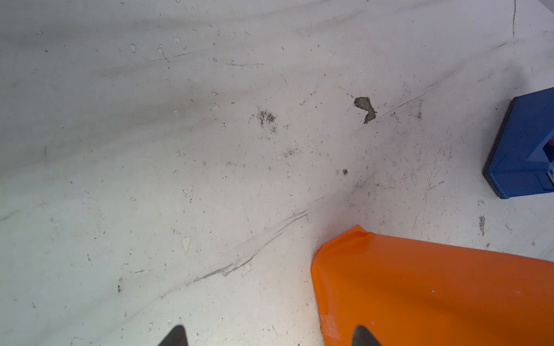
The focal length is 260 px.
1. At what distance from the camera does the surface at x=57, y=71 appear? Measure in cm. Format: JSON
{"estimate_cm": 17.7}
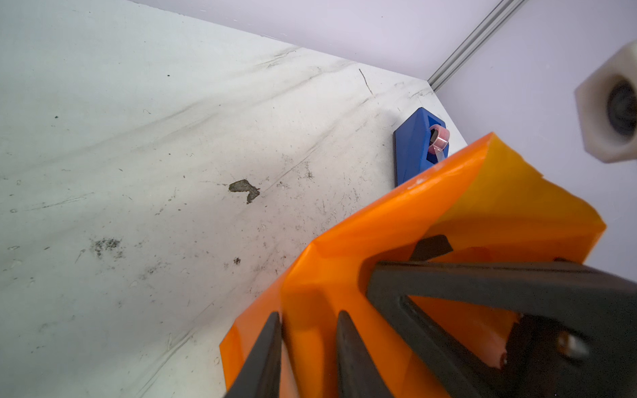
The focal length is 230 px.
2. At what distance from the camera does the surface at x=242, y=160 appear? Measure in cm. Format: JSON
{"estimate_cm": 26.1}
